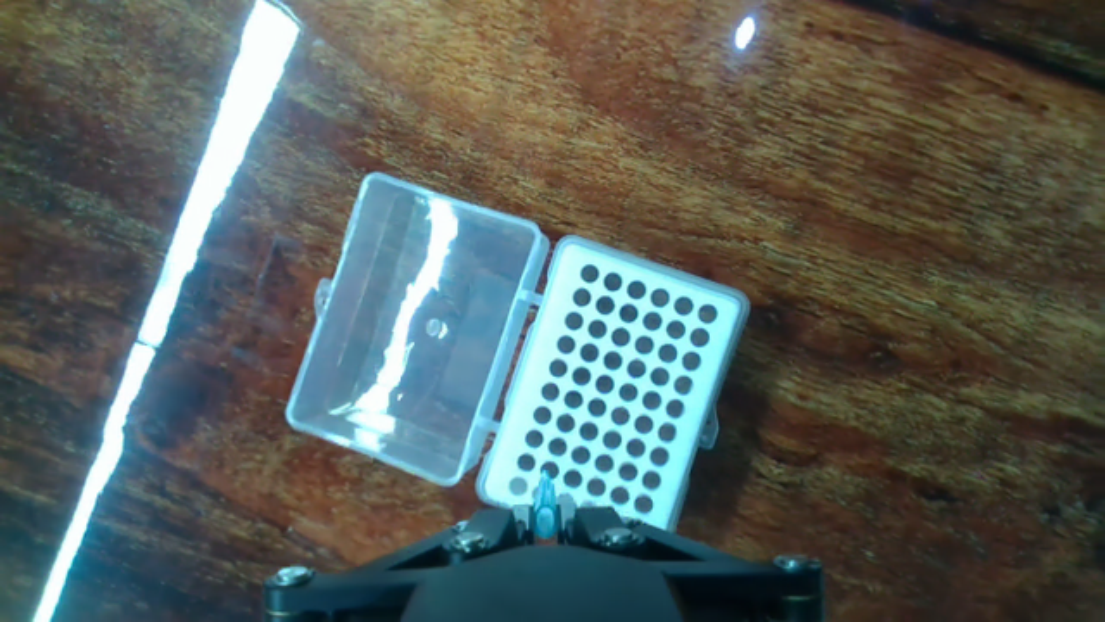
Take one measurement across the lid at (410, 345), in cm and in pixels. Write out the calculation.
True span ≈ 12.9 cm
Edge pixels: (374, 457), (458, 200)
Apparent span = √((458 − 374)² + (457 − 200)²) = 270 px
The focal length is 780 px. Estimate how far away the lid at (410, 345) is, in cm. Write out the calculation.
Depth = focal length × true span / apparent span = 780 × 12.9 / 270 = 37.3 cm
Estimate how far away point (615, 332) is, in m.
0.330
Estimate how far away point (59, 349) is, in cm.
39.7
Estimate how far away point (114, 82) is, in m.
0.396
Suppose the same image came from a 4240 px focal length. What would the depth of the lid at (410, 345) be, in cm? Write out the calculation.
Depth = focal length × true span / apparent span = 4240 × 12.9 / 270 = 202.6 cm
